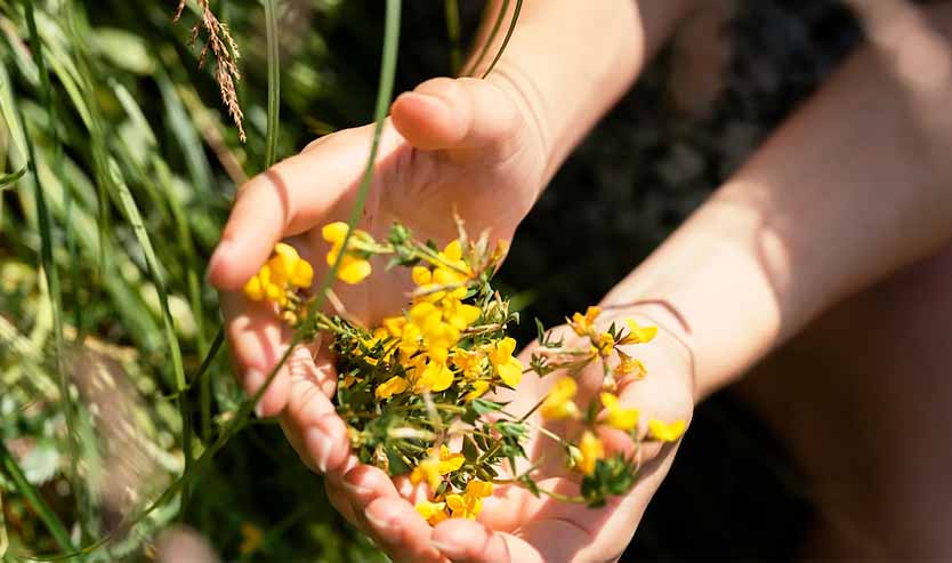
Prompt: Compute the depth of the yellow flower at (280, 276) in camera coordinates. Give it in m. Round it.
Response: 0.52 m

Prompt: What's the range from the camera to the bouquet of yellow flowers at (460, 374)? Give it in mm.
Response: 562 mm

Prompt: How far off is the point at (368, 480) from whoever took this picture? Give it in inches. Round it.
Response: 21 in

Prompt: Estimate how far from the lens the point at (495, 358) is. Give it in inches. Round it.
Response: 22 in

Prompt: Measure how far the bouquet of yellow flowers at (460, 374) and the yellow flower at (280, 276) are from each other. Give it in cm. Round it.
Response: 9 cm

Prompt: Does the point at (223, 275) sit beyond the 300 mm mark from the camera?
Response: yes

